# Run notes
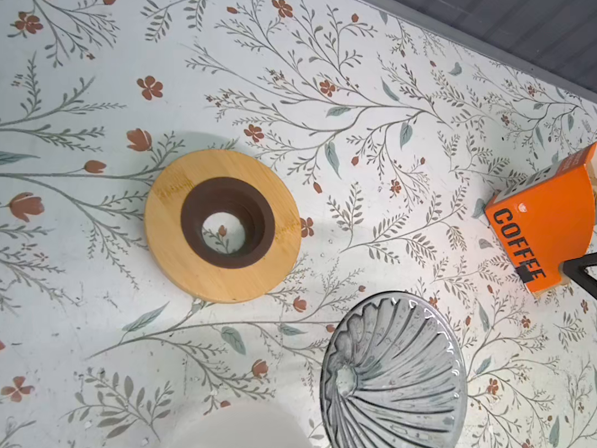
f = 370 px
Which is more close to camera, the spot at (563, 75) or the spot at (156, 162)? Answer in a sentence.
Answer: The spot at (156, 162) sits closer.
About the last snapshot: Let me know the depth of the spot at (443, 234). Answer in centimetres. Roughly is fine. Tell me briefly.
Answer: Depth: 37 cm.
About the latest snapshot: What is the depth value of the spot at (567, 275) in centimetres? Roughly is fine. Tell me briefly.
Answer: 34 cm from the camera.
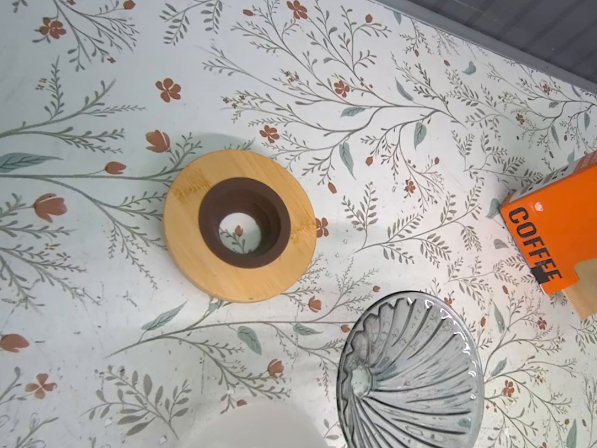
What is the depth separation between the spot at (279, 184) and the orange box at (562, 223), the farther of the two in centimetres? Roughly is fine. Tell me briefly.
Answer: Looks like 5 cm.
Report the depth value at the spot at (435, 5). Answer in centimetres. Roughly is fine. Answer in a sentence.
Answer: That's 47 cm.
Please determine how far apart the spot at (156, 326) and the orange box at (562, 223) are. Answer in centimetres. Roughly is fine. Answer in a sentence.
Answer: I'd say 37 cm.
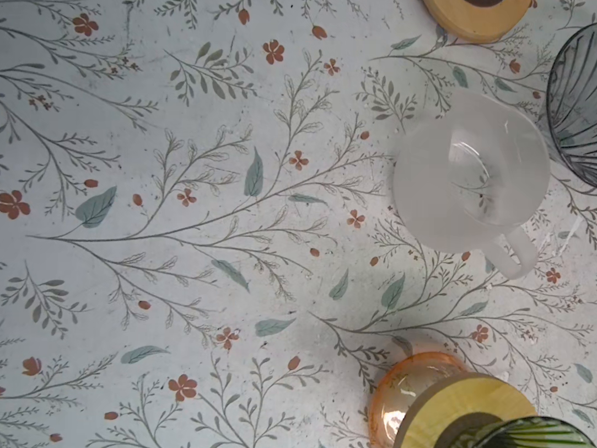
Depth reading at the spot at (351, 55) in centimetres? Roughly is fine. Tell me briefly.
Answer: Roughly 32 cm.
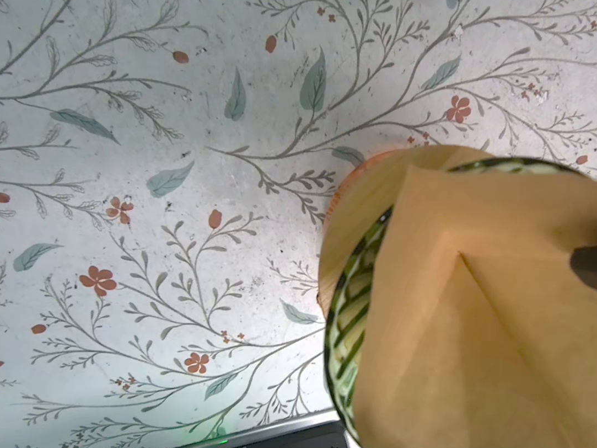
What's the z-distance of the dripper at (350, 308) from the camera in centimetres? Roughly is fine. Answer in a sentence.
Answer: It's roughly 9 cm from the lens.
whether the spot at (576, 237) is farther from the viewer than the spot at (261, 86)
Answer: No
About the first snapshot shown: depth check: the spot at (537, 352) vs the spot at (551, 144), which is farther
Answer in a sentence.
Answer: The spot at (551, 144) is further away.
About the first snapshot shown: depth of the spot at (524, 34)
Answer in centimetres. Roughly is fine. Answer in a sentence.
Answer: The camera is 51 cm from the spot at (524, 34).
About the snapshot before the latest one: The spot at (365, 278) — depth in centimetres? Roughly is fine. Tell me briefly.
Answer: Somewhere near 30 cm.
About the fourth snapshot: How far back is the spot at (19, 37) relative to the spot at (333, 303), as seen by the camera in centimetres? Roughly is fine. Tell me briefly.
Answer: By about 14 cm.
